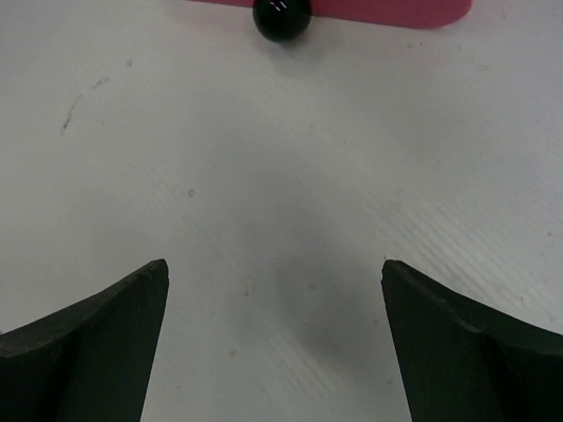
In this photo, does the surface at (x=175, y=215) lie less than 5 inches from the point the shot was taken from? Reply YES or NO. NO.
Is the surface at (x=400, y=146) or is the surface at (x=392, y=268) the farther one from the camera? surface at (x=400, y=146)
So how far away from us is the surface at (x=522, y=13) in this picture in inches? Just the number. 8.5
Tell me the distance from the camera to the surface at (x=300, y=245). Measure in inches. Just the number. 8.8
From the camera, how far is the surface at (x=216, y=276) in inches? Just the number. 9.0
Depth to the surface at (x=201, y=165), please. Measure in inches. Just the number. 9.4
